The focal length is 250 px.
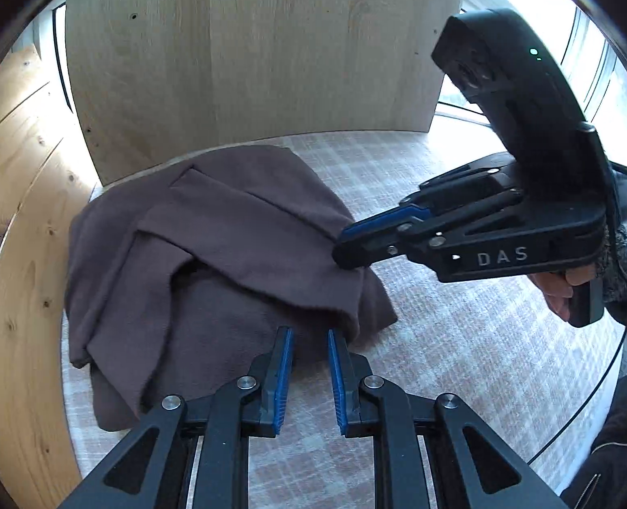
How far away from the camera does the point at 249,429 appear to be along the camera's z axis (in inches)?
2.41

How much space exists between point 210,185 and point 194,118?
7.06 inches

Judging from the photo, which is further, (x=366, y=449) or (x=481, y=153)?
(x=481, y=153)

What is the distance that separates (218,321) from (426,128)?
0.50 m

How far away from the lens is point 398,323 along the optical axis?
0.596 feet

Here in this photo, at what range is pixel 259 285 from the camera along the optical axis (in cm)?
12.9

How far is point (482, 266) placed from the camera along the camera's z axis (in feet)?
0.27

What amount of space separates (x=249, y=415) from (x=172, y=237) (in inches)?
4.50

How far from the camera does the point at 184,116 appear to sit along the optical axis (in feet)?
0.83

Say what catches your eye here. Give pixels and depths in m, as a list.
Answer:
- brown garment (218, 253): 0.135 m
- checked cloth (457, 350): 0.173 m

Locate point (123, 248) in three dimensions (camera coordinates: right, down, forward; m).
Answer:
(-0.124, -0.006, 0.129)

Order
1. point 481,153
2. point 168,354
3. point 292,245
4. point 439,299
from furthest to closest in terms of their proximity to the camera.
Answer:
1. point 481,153
2. point 439,299
3. point 292,245
4. point 168,354

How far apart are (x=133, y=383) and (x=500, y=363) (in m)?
0.28

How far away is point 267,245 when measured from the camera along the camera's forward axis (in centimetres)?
14.6

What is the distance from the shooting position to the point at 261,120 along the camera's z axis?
12.03 inches

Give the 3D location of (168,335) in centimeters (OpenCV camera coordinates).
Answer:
(-7.7, 4.2, 11.2)

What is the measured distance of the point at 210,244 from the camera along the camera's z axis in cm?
13.7
